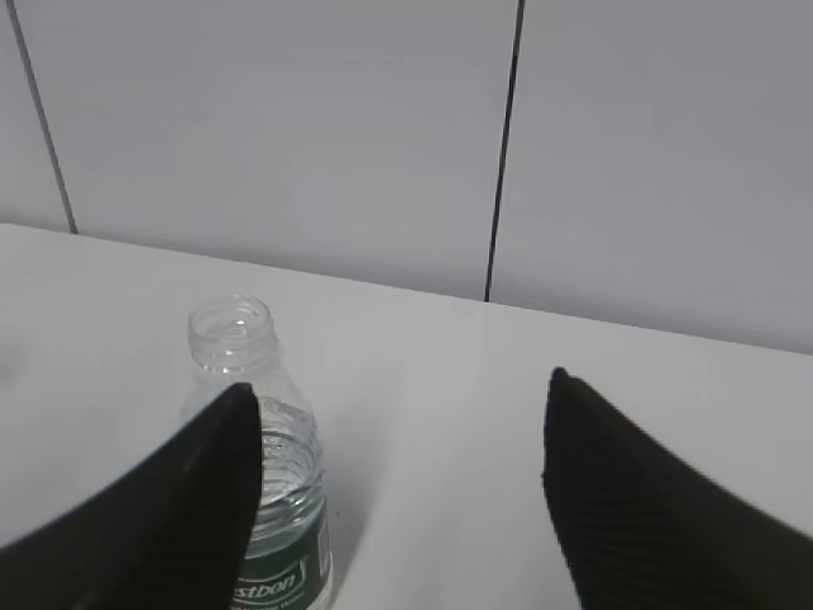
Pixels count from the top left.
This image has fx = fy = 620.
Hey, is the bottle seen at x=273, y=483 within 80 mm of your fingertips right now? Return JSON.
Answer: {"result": false}
